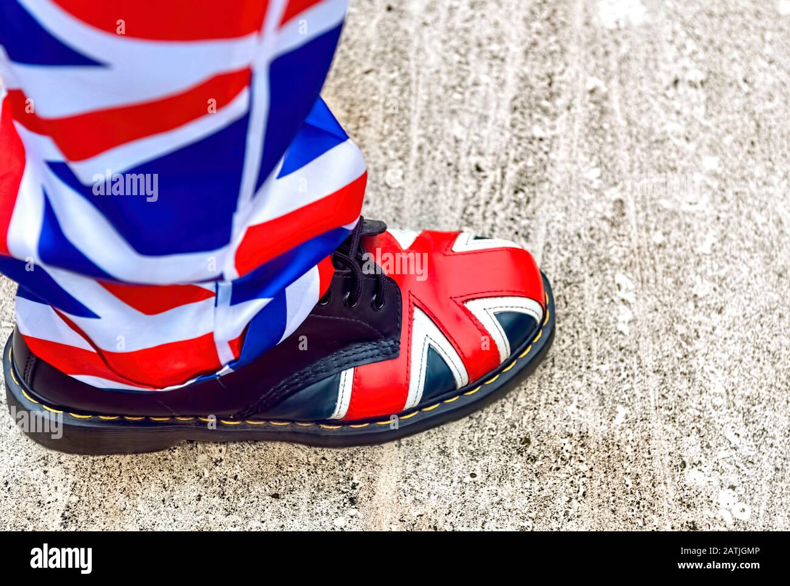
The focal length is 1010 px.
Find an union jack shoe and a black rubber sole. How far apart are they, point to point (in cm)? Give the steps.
Union jack shoe: pixel (335, 361), depth: about 52.2 cm
Black rubber sole: pixel (252, 430), depth: about 54.4 cm
Difference across the image: about 6.0 cm
Depth difference = 54.4 - 52.2 = 2.2 cm
Distance = sqrt(difference across the image^2 + depth difference^2) = sqrt(6.0^2 + 2.2^2) = 6.4 cm
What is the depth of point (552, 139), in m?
0.676
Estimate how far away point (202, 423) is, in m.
0.534
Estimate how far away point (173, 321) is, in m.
0.447
